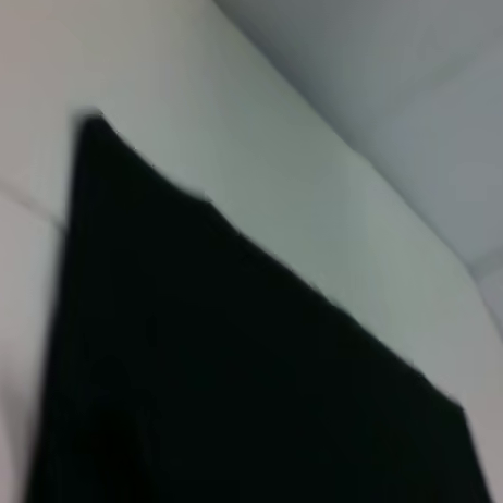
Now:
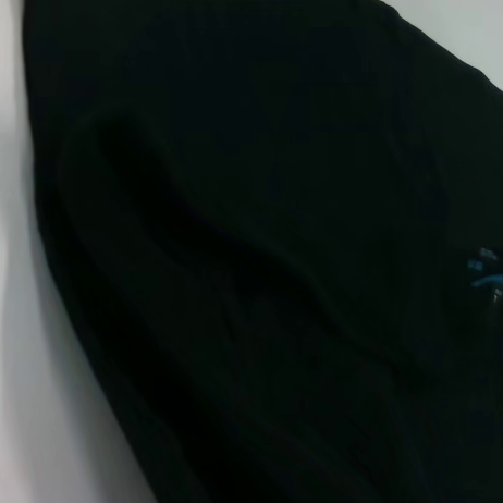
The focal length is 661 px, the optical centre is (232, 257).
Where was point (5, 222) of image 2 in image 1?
[6, 497]
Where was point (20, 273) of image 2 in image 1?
out of view
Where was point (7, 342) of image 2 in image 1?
out of view
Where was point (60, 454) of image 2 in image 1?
out of view
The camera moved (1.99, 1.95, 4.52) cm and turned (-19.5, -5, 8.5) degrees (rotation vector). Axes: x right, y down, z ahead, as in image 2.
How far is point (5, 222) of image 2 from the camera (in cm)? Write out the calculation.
Same point in image 1: (6, 497)
Lens distortion: small
Without the rotation = (6, 497) rotated by (19.5, 5, -8.5) degrees = (100, 284)
Shift in x = 100 - 5 = 95 px
Pixels from centre = 100 - 232 = -132 px
Depth = (focal length * move right - pixels from centre * move ahead) / shift = (661 * 1.99 - (-132) * 4.52) / 95 = (1315.39 - (-596.64)) / 95 = 1912.03 / 95 = 20.1 cm
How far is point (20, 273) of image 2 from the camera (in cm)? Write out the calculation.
Same point in image 1: out of view, so can't triangulate
Depth by eye: about 19.7 cm
